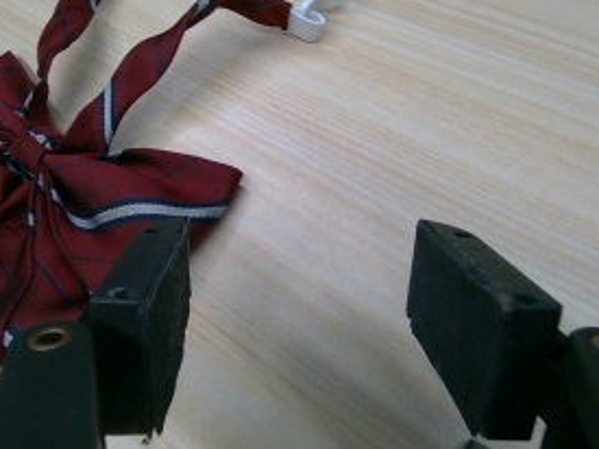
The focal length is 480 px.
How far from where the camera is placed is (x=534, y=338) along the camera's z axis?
2.84 inches

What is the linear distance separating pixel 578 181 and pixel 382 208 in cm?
5.6

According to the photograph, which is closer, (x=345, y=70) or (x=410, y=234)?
(x=410, y=234)

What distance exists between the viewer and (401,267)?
0.448 ft

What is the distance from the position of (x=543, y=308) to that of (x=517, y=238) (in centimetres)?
7.3

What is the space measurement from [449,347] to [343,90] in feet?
0.344

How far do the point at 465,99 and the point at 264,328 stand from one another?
99mm

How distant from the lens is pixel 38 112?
16.2cm

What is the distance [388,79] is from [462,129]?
0.102ft

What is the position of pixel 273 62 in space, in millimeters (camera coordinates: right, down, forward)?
(-10, -60, 174)

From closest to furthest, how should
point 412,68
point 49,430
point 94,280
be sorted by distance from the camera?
point 49,430, point 94,280, point 412,68

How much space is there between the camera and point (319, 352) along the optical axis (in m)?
0.127

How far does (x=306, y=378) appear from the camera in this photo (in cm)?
12.5

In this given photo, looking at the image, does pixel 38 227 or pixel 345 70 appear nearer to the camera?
pixel 38 227

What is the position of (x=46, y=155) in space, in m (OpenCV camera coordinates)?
(-0.081, -0.022, 0.144)

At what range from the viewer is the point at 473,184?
0.147 meters

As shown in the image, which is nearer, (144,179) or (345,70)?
(144,179)

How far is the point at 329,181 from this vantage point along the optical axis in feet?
0.492

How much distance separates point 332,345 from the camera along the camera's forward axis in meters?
0.128

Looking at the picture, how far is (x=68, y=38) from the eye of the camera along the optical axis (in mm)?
173

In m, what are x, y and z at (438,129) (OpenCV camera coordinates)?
(0.044, -0.030, 0.156)

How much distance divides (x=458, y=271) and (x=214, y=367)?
2.89 inches

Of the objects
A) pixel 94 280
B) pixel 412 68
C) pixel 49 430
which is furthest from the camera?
pixel 412 68
